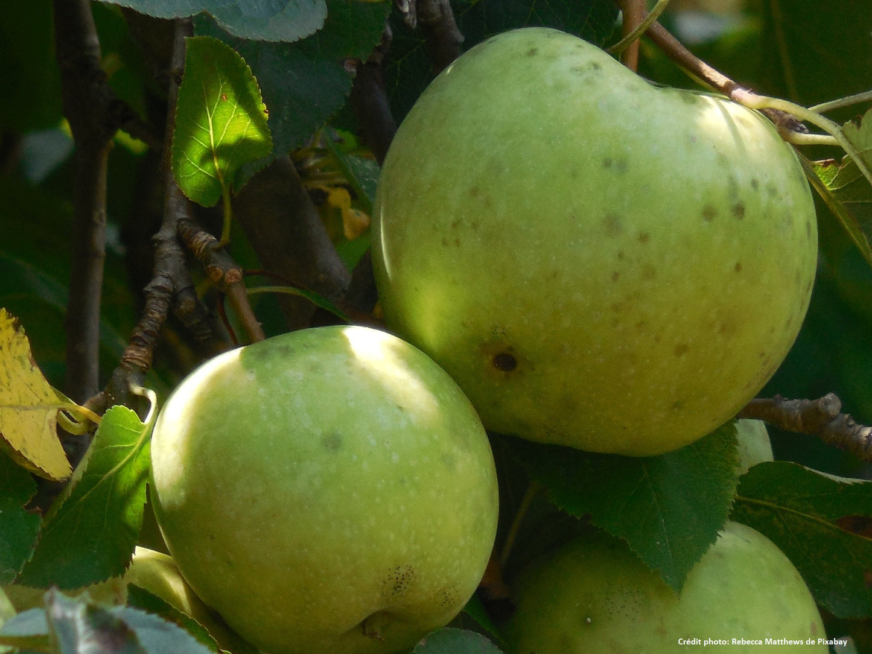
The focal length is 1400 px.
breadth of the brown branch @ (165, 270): 0.3 in.
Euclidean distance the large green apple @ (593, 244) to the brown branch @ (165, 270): 3.5 in.
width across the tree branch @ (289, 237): 0.7 in.
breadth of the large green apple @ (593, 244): 3.1 in.
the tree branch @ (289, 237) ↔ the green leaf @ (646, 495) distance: 4.6 in.
